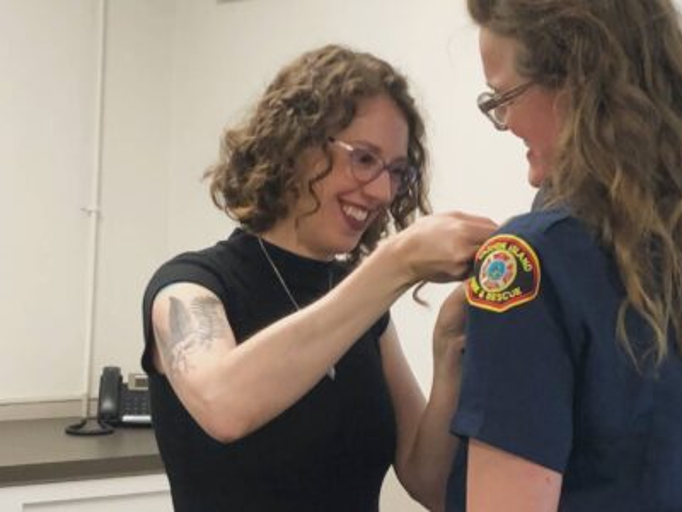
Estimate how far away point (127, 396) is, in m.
2.871
